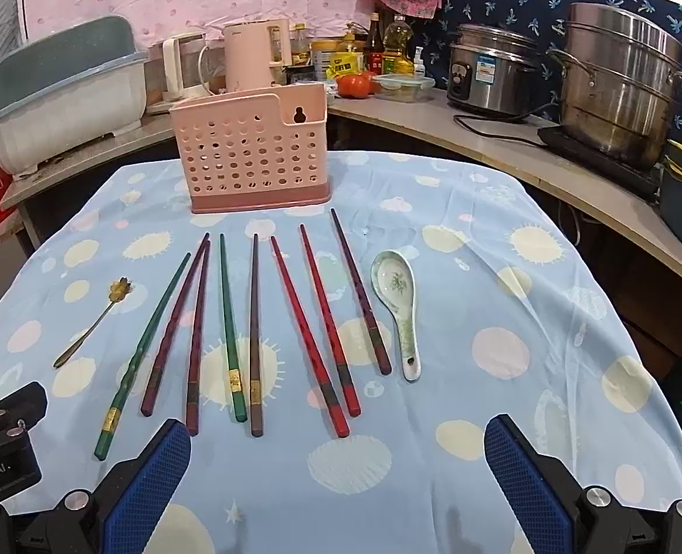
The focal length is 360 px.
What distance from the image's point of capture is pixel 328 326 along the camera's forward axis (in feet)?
0.914

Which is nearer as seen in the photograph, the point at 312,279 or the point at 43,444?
the point at 43,444

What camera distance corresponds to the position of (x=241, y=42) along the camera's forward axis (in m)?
0.826

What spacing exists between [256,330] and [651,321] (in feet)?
2.265

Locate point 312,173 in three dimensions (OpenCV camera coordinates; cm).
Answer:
(-3.4, -12.8, 43.5)

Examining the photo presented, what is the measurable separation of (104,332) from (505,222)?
17.49 inches

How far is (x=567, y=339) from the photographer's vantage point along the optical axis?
0.838ft

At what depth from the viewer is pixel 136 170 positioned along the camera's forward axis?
23.29 inches

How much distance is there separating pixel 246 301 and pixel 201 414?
4.54 inches

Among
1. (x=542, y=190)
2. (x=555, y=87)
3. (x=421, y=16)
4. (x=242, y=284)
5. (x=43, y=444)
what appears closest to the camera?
(x=43, y=444)

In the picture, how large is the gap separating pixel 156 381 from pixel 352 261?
203 mm

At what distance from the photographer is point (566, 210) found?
1.743 ft

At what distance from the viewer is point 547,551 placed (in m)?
0.056

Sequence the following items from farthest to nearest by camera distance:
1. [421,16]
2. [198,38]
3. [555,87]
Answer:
[421,16] → [555,87] → [198,38]

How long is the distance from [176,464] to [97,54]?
3.447ft

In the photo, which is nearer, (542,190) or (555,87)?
(542,190)

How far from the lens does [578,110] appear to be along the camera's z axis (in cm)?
57.4

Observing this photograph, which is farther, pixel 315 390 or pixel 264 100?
pixel 264 100

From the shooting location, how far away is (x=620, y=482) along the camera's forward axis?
156 mm

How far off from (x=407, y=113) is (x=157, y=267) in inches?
27.36

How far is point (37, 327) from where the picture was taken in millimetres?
279

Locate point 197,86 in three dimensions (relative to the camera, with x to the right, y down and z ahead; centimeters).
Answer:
(-38.7, -53.8, 85.3)

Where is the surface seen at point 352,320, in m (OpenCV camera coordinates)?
(0.009, 0.035, 0.287)
